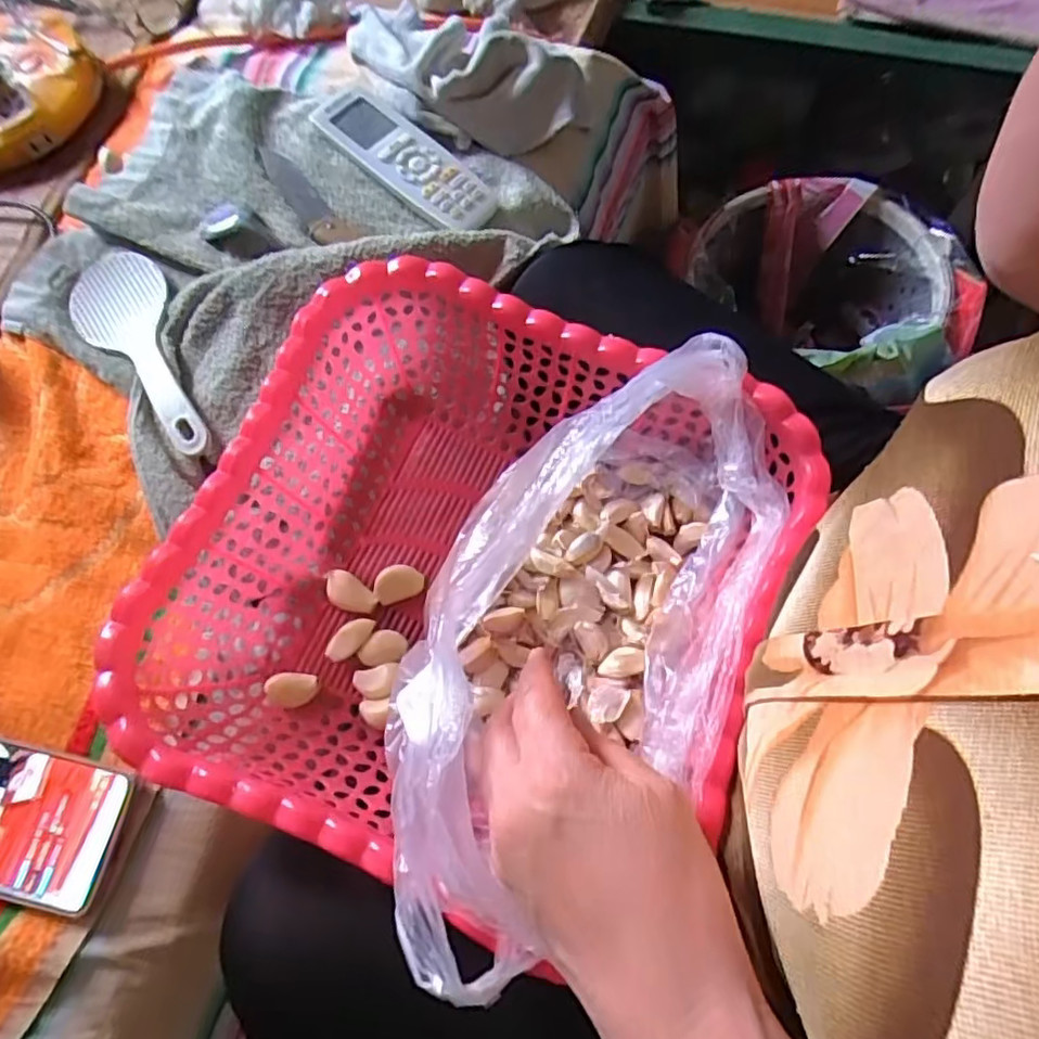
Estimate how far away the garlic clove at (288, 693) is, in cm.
38.2
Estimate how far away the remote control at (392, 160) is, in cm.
49.4
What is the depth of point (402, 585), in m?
0.398
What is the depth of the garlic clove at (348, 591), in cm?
40.6
